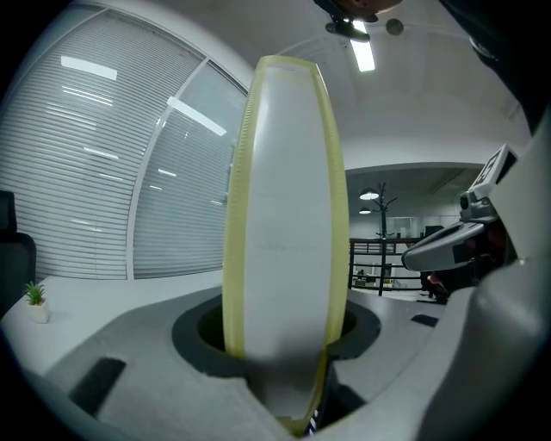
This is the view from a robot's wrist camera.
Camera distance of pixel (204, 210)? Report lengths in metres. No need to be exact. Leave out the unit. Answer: 0.75
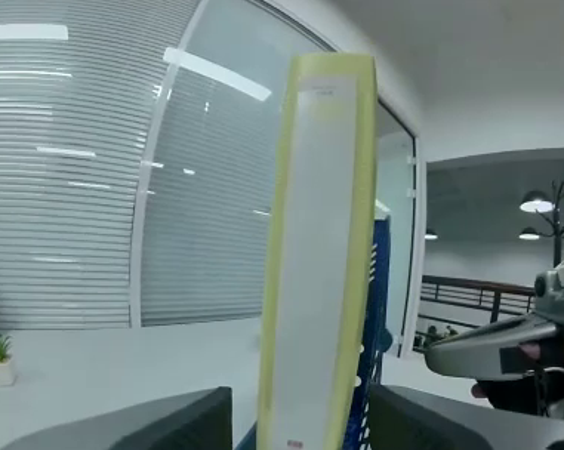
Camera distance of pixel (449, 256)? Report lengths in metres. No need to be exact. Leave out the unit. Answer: 5.40
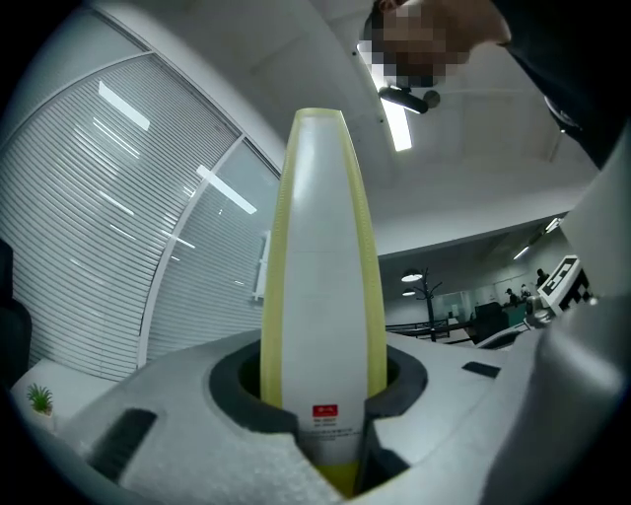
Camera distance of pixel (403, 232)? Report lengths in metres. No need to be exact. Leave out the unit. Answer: 2.26
